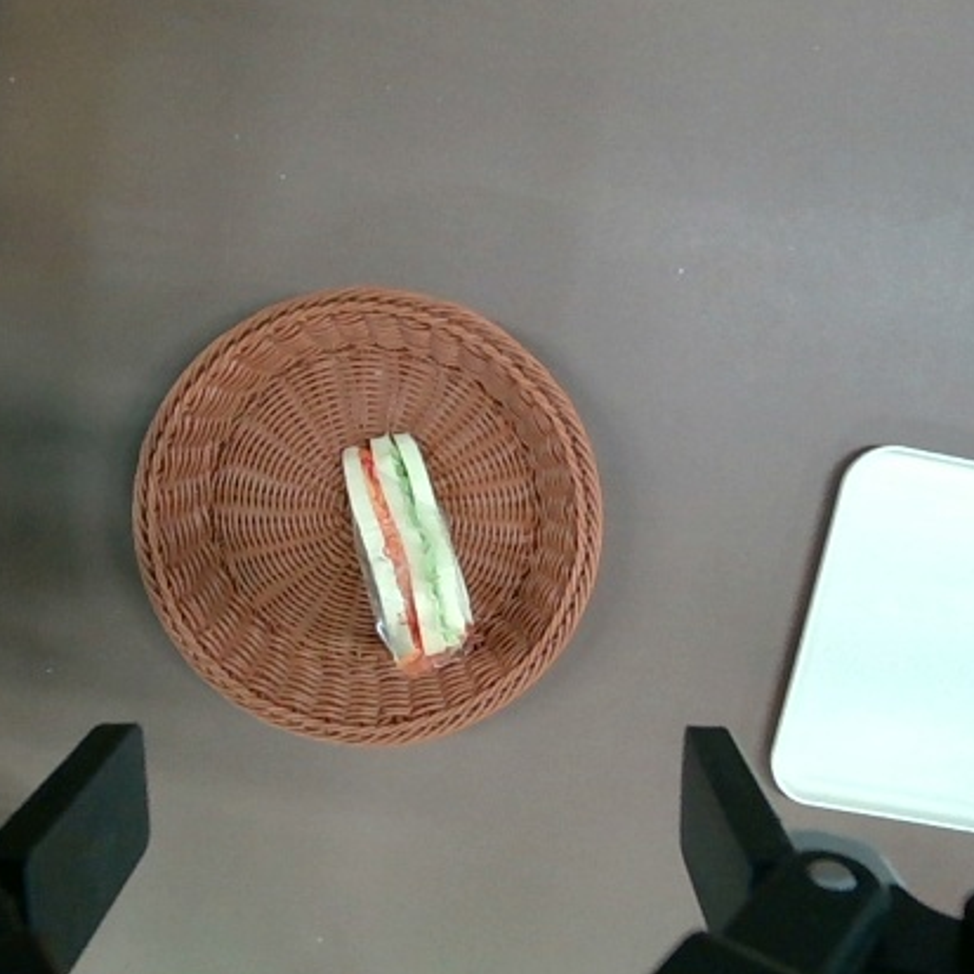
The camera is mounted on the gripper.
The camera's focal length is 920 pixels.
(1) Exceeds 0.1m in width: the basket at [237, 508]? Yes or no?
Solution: Yes.
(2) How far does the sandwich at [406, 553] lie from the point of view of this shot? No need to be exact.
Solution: 0.53m or so.
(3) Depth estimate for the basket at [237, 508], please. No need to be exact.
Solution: Depth: 0.61m.
